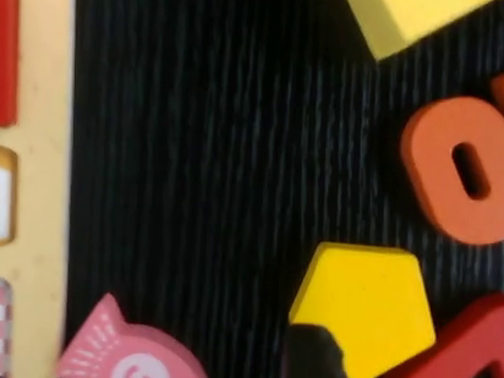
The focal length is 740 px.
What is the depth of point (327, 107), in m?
0.19
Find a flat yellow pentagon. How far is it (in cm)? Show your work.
Position in the image: (365, 308)
Edges: (314, 253), (419, 353)
Apparent size = sqrt((419 - 314)^2 + (353 - 253)^2) = 145 px
Actual size ≈ 3.2 cm
Distance from the camera = focal length * actual size / apparent size = 740 * 3.2 / 145 = 16.3 cm
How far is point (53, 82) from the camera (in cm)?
19.0
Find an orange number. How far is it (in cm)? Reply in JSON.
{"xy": [491, 166], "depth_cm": 17.3}
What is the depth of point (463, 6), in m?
0.16
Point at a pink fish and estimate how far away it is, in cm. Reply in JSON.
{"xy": [136, 374], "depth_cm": 18.5}
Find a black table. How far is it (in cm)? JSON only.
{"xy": [203, 136], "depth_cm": 18.8}
